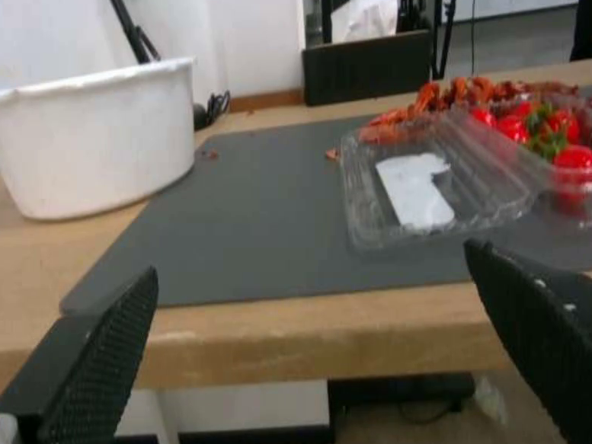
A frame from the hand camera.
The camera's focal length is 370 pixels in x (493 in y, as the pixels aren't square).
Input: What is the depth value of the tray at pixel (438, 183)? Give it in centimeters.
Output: 28.1 cm
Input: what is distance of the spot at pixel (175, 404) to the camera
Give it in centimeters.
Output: 103.2 cm
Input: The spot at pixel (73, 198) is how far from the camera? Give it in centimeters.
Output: 32.2 cm
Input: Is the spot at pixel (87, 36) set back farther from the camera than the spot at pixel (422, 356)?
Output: Yes
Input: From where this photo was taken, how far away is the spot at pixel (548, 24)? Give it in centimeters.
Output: 254.2 cm
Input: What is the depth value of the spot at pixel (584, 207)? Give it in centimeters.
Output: 21.5 cm
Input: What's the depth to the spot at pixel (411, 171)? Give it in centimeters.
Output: 30.9 cm
